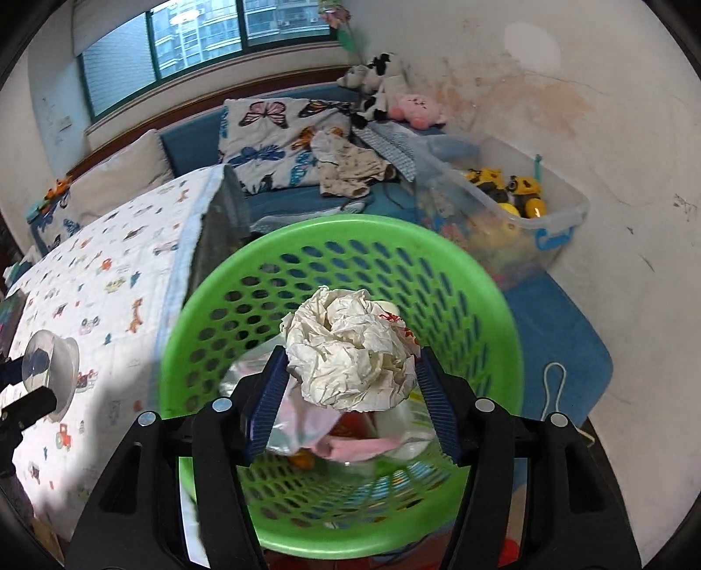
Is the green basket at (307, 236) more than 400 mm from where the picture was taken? No.
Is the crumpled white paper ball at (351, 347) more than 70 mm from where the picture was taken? Yes.
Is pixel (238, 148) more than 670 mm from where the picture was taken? Yes.
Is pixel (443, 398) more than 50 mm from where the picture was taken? Yes.
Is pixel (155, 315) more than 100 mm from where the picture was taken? Yes.
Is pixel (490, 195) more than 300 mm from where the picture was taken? Yes.
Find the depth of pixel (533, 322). Approx. 517 mm.
